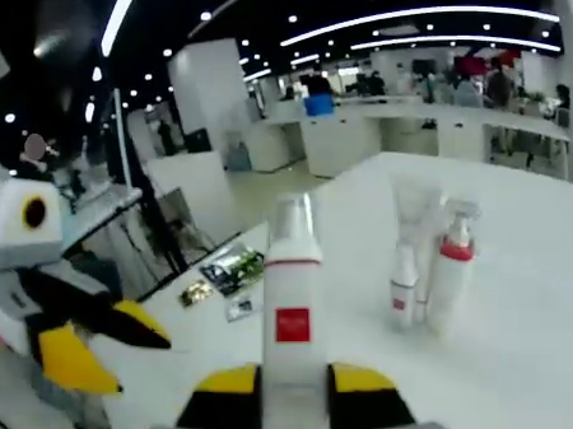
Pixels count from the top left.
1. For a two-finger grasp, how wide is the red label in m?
0.014 meters.
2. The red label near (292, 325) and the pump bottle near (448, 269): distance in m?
0.205 meters.
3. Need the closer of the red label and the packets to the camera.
The red label.
